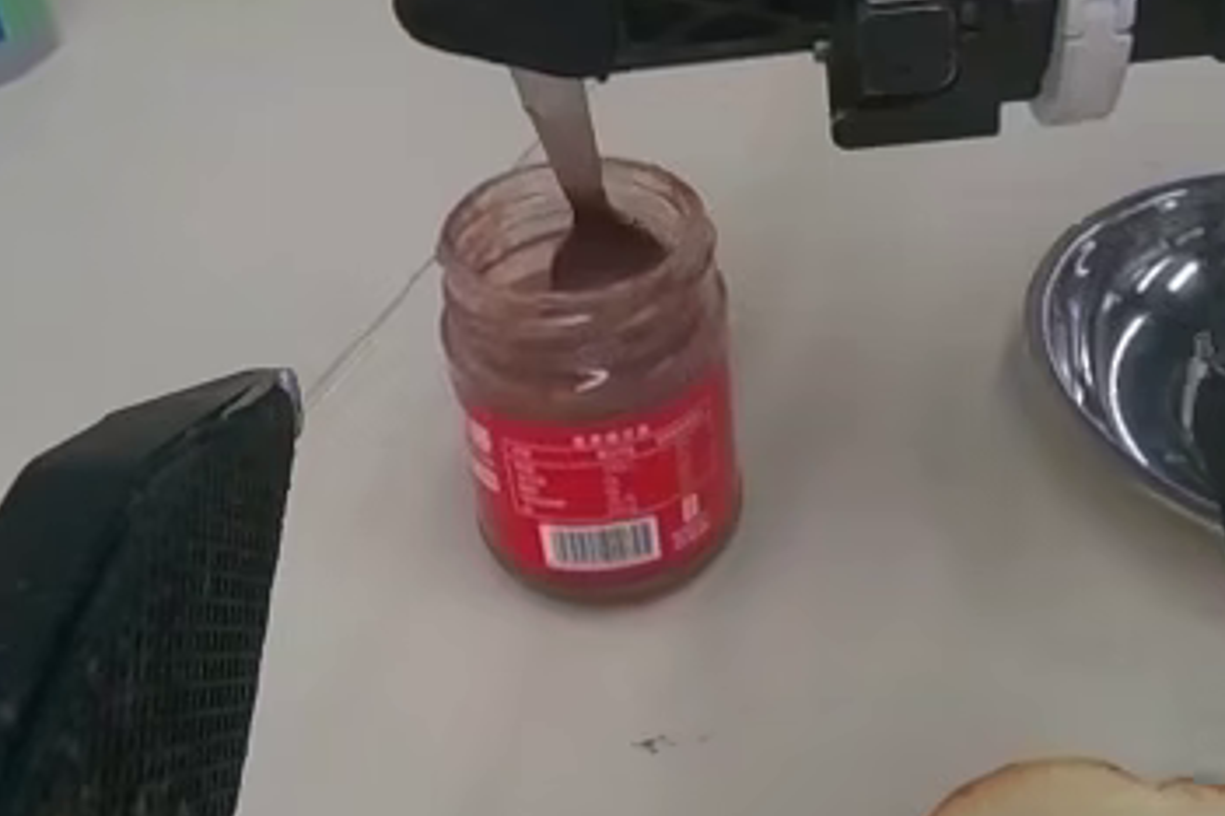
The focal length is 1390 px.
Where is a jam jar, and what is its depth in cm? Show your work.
Pixel: (600, 393)
Endpoints: (456, 394), (728, 373)
Apparent size = √((728 − 456)² + (394 − 373)²) = 273 px
True size ≈ 5.3 cm
Depth = focal length × true size ÷ apparent size = 1390 × 5.3 ÷ 273 = 27.0 cm
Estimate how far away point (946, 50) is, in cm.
20.3
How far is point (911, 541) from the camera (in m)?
0.297
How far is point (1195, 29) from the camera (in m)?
0.204
